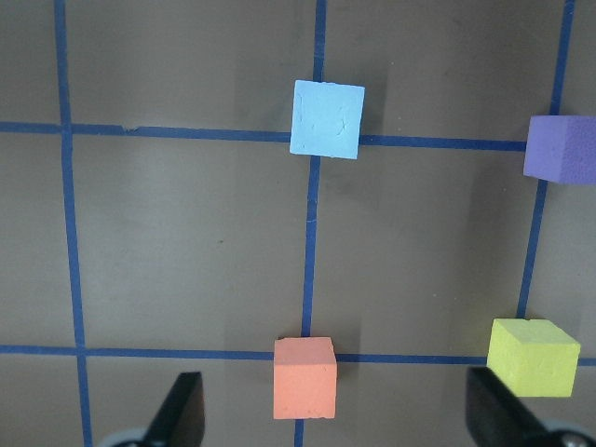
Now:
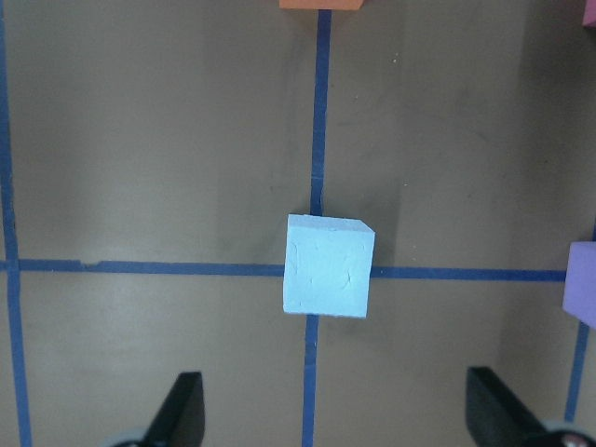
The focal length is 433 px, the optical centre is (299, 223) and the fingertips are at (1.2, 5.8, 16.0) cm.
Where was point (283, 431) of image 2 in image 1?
[289, 277]
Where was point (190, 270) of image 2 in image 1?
[213, 135]
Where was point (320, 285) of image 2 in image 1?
[320, 131]
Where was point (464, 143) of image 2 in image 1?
[441, 28]
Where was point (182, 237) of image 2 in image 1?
[206, 106]
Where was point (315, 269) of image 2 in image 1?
[316, 117]
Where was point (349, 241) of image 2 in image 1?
[344, 94]
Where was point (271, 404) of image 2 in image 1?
[279, 253]
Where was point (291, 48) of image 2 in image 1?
out of view
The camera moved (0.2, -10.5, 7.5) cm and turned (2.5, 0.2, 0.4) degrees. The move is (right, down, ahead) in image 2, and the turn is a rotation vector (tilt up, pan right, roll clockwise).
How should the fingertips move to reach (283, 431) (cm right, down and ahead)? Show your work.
Same point in image 1: (289, 277)
Lens distortion: small
Without the rotation = (289, 277) rotated by (-2.5, -0.2, -0.4) degrees = (288, 296)
Disparity in y = 296 − 431 = -135 px
Pixels from centre = 296 − 223 = 73 px
Depth = (focal length × move down − pixels from centre × move ahead) / disparity = (433 × (-10.5) − 73 × 7.5) / (-135) = (-4546.5 − 547.5) / (-135) = -5094 / (-135) = 37.7 cm
Right of the camera = (x − centre x) × depth / focal length = (283 − 299) × 37.7 / 433 = -1.4 cm
Down from the camera = (y − centre y) × depth / focal length = (431 − 223) × 37.7 / 433 = 18.1 cm
From the fingertips = (right, down, depth) − fingertips = (-1.4, 18.1, 37.7) − (1.2, 5.8, 16.0) = (-2.6, 12.3, 21.7) cm
Is that point where the fingertips would close? no
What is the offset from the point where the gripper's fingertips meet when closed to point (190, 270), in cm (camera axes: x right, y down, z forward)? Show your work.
Same point in image 1: (213, 135)
Lens distortion: small
Without the rotation = (213, 135) rotated by (-2.5, -0.2, -0.4) degrees = (212, 155)
Disparity in y = 155 − 270 = -115 px
Pixels from centre = 155 − 223 = -68 px
Depth = (focal length × move down − pixels from centre × move ahead) / disparity = (433 × (-10.5) − (-68) × 7.5) / (-115) = (-4546.5 − (-510)) / (-115) = -4036.5 / (-115) = 35.1 cm
Right of the camera = (x − centre x) × depth / focal length = (190 − 299) × 35.1 / 433 = -8.8 cm
Down from the camera = (y − centre y) × depth / focal length = (270 − 223) × 35.1 / 433 = 3.8 cm
From the fingertips = (right, down, depth) − fingertips = (-8.8, 3.8, 35.1) − (1.2, 5.8, 16.0) = (-10.0, -2.0, 19.1) cm
Is that point where the fingertips would close? no
